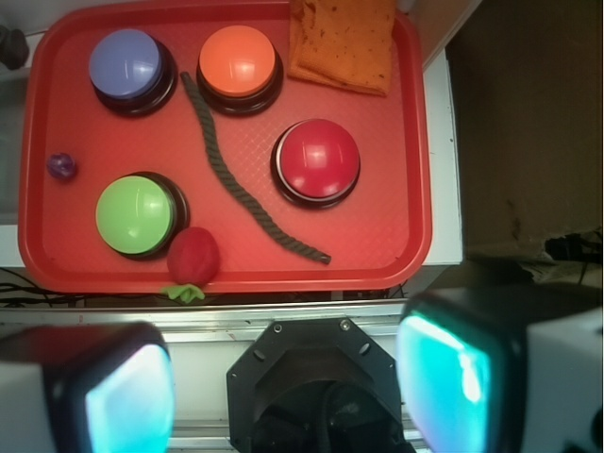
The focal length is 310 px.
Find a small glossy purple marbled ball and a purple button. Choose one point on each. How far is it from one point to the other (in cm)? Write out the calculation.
Small glossy purple marbled ball: at (61, 167), depth ≈ 28.4 cm
Purple button: at (131, 66), depth ≈ 27.6 cm
Gap across the image ≈ 11.6 cm
Depth gap = 28.4 − 27.6 = 0.8 cm
Straight-line distance = √(gap across the image² + depth gap²) = √(11.6² + 0.8²) = 11.6 cm
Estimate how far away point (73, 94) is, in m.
0.307
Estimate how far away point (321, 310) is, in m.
0.281
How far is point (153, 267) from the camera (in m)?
0.294
